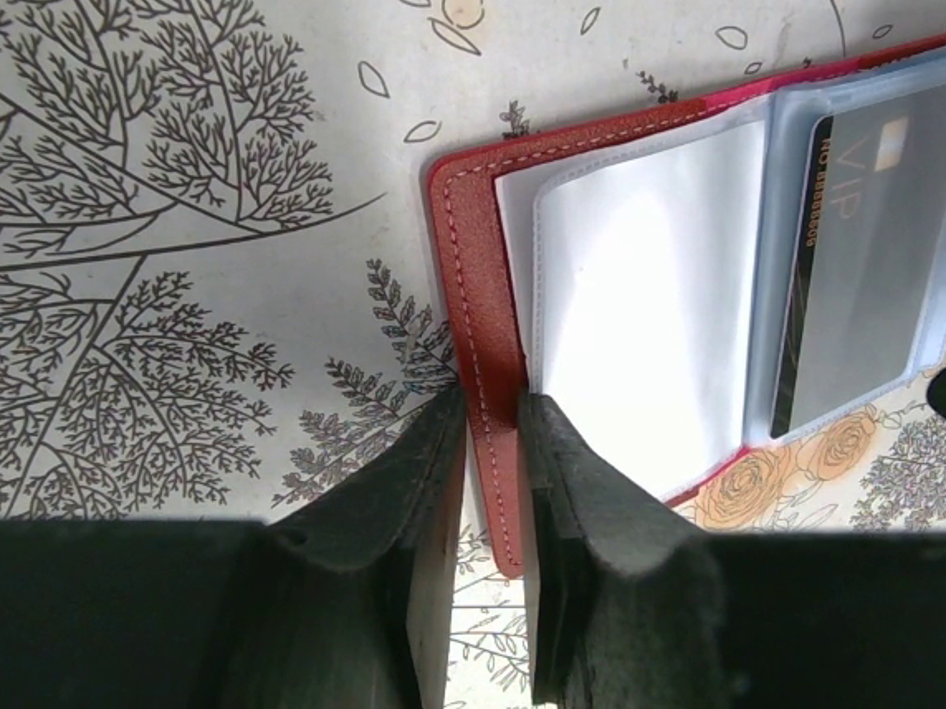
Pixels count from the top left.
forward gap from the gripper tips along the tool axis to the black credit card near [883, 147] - 5.0 cm.
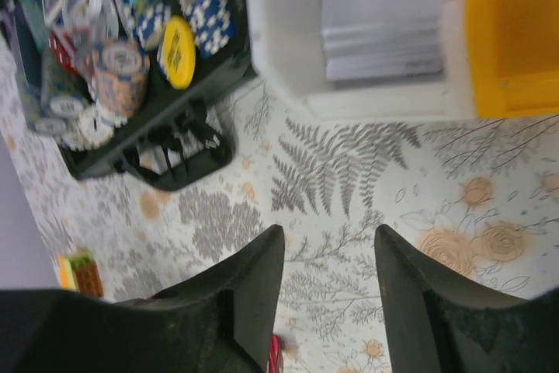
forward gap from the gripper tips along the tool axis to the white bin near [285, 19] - 13.2 cm.
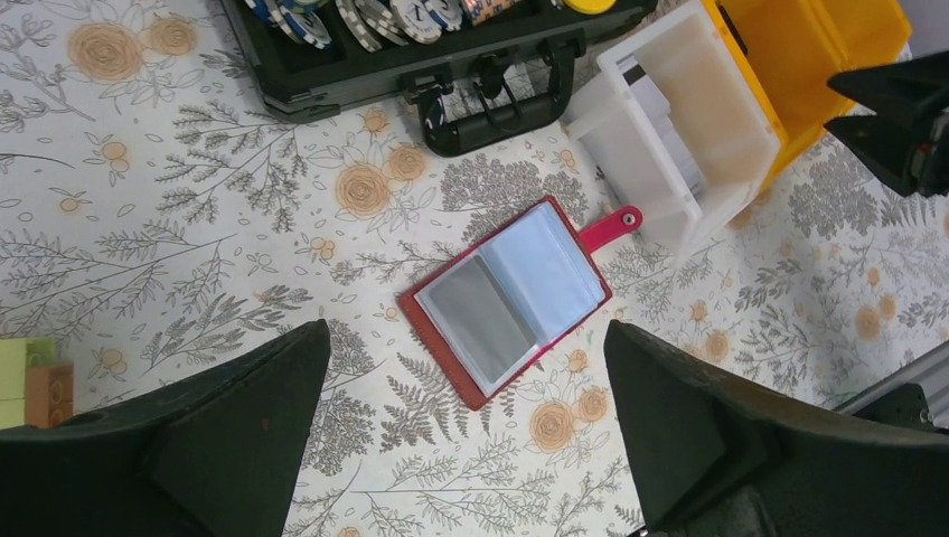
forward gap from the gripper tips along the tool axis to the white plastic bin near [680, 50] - 32.4 cm.
